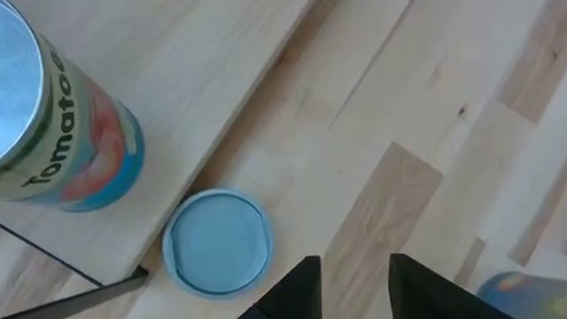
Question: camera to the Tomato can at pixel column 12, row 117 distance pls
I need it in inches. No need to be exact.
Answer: The depth is 5 inches.

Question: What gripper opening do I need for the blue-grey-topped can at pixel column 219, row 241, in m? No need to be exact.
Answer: Roughly 0.06 metres.

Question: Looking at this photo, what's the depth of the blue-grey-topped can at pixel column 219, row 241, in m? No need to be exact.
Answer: 0.24 metres or so.

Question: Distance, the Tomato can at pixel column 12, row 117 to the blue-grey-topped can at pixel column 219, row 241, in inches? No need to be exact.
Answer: Roughly 5 inches in a straight line.

